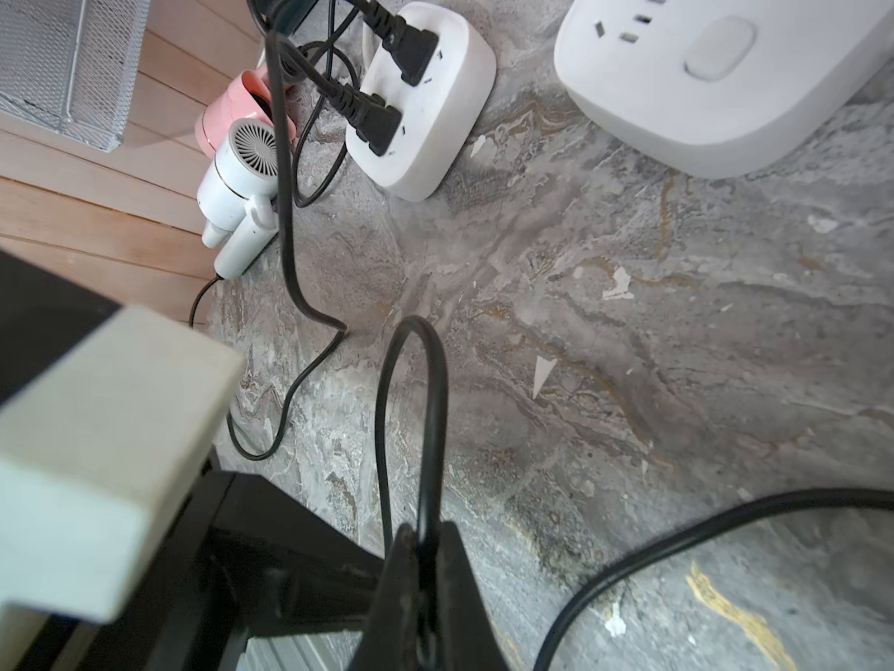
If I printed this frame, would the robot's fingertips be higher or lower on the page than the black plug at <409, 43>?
The robot's fingertips are lower in the frame.
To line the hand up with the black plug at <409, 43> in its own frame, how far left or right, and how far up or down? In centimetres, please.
Move the gripper 1.4 centimetres left and 12.9 centimetres up.
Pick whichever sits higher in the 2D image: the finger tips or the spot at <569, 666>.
The finger tips are higher in the 2D image.
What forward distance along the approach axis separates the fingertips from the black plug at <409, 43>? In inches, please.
Approx. 7.6 inches.
